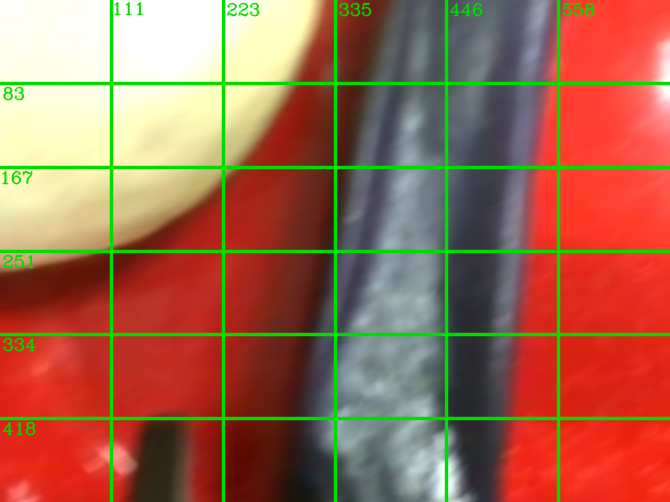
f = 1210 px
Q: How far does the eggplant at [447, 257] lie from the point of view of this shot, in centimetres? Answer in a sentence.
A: I'd say 20.5 cm.
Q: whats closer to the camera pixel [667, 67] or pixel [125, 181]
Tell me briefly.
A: Closer: pixel [125, 181]
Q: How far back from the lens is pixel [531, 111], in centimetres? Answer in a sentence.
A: It's about 21.1 cm away.
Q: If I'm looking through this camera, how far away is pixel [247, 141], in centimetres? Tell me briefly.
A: 21.8 cm from the camera.
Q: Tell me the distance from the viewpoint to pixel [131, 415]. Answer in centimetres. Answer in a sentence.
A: The depth is 23.4 cm.
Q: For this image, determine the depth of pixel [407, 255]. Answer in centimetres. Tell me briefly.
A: Around 20.5 cm.
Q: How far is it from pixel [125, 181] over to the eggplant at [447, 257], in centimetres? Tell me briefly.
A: Roughly 5.6 cm.
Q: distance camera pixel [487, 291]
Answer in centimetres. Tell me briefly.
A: Estimated at 20.4 cm.
